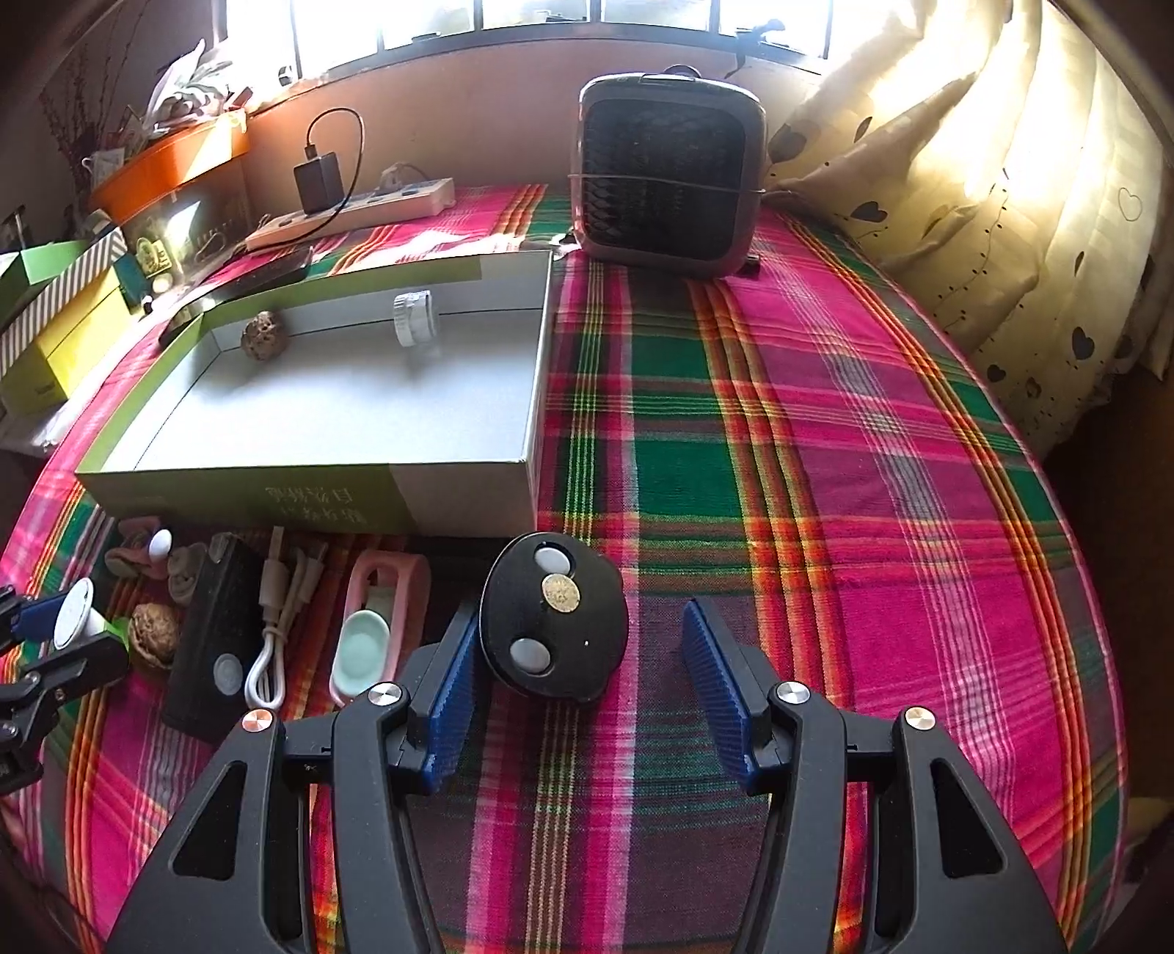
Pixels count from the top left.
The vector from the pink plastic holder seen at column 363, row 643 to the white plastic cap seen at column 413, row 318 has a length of 15.3 cm.
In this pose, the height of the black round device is 2.5 cm.
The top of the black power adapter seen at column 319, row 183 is 8.5 cm above the work surface.
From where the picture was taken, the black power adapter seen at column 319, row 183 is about 33.7 cm away.
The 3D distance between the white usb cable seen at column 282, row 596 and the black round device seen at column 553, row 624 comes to 8.7 cm.
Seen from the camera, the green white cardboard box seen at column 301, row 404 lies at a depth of 18.4 cm.
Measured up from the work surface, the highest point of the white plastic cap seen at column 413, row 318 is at 2.8 cm.
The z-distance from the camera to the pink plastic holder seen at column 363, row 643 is 9.8 cm.
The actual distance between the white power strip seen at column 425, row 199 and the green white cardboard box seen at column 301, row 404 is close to 29.6 cm.
